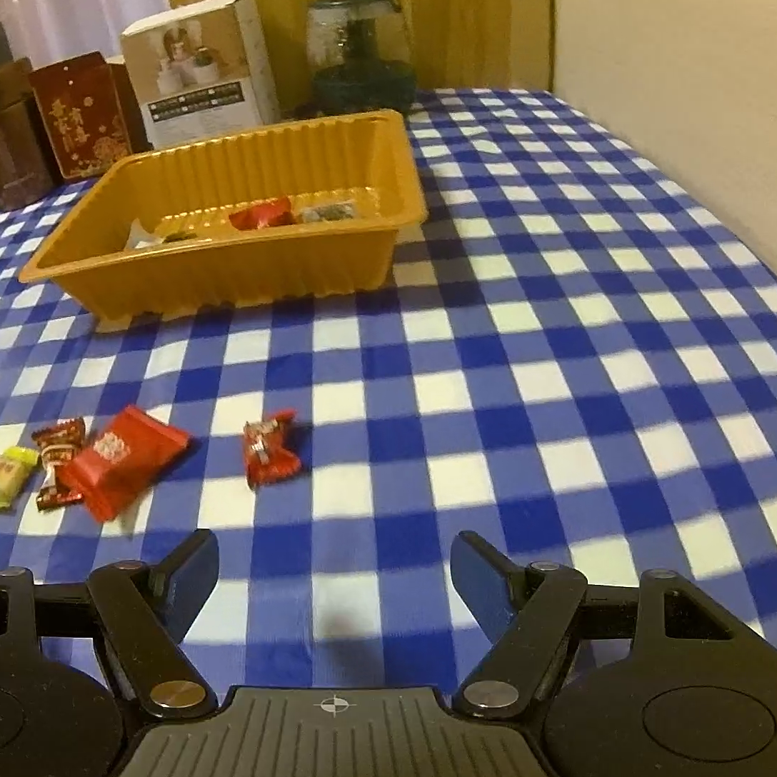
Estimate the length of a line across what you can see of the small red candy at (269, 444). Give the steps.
Real span ≈ 3.2 cm
Edges: (266, 417), (275, 482)
Span in pixels = sqrt((275 - 266)^2 + (482 - 417)^2) = 66 px
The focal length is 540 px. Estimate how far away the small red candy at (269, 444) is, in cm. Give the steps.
Distance from the camera = focal length * real span / span in pixels = 540 * 3.2 / 66 = 26.2 cm
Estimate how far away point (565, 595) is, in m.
0.080
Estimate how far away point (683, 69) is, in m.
0.343
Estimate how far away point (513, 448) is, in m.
0.245
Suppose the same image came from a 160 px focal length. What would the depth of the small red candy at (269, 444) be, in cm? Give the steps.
Distance from the camera = focal length * real span / span in pixels = 160 * 3.2 / 66 = 7.8 cm
